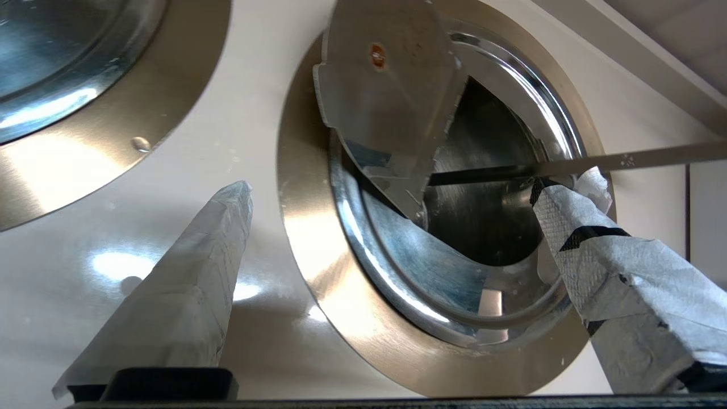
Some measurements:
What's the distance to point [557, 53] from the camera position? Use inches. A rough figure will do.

13 inches

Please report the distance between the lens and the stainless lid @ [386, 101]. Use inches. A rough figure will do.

9 inches

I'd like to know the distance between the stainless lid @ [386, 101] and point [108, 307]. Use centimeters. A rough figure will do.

19 centimeters

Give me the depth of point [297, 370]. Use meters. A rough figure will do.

0.20 meters

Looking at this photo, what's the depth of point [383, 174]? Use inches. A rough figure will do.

9 inches

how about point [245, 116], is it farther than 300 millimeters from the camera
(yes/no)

No

